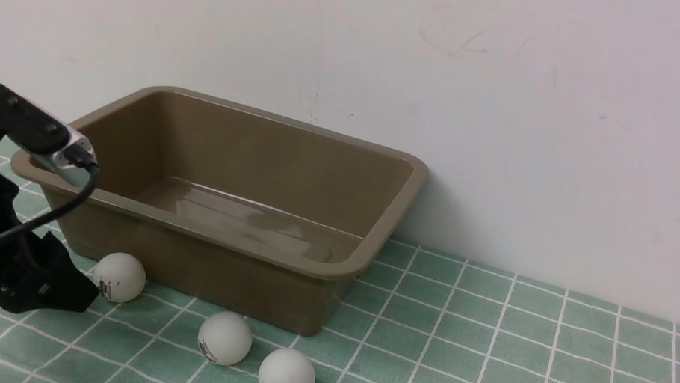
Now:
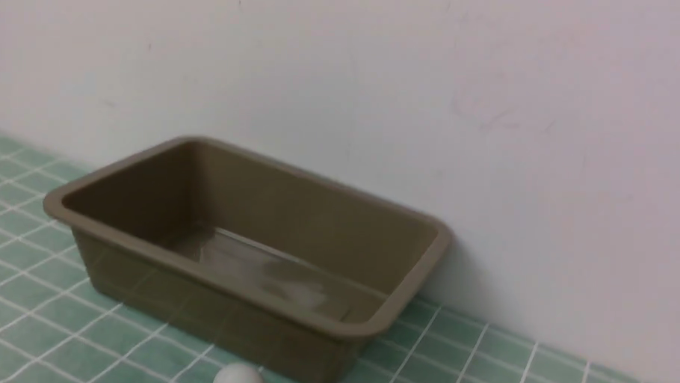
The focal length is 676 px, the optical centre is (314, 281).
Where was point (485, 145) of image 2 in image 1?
hidden
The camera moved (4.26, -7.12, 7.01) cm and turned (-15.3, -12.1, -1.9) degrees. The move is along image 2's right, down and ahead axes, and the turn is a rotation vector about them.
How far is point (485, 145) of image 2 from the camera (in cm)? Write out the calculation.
Same point in image 1: hidden, so can't triangulate
Estimated depth: about 48.1 cm
